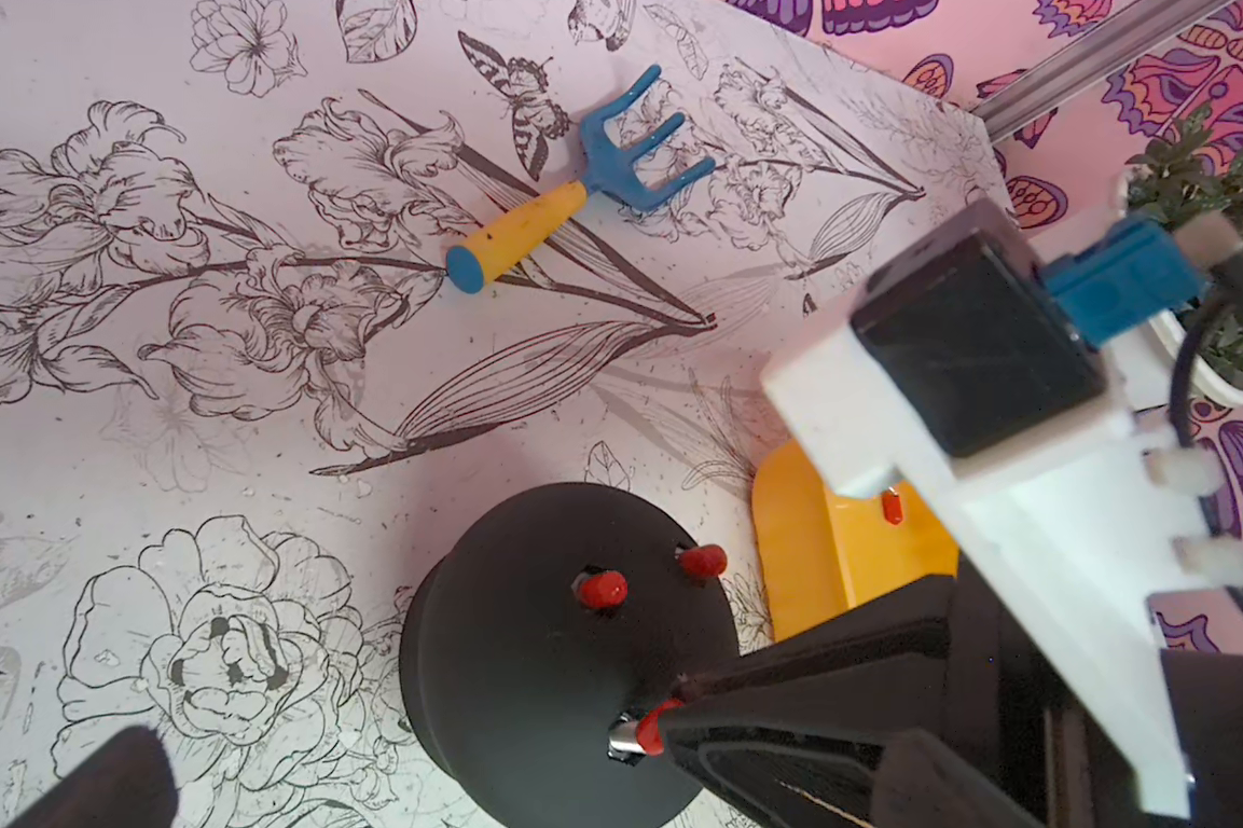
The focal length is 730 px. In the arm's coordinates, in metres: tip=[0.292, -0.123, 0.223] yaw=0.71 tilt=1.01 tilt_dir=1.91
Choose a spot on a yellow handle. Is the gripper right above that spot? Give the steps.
Yellow handle: at (487, 254)
Where the gripper would land: (238, 747)
Error right in the image ≈ 0.082 m
Error up in the image ≈ 0.207 m
Image right, in the arm's axes = (cos(yaw), sin(yaw)) = (cos(0.71), sin(0.71)) = (0.758, 0.652)
Image up, in the arm's axes = (-sin(yaw), cos(yaw)) = (-0.652, 0.758)
Move = error right × image right + error up × image up = 0.082 × (0.758, 0.652) + 0.207 × (-0.652, 0.758) = (-0.073, 0.210) m
Goal = tip + move = (0.292, -0.123) + (-0.073, 0.210) = (0.219, 0.087) m
Length of the move = √((-0.073)² + 0.210²) = 0.222 m
Lined up (within 0.02 m)? 0.222 ≥ 0.02, so no
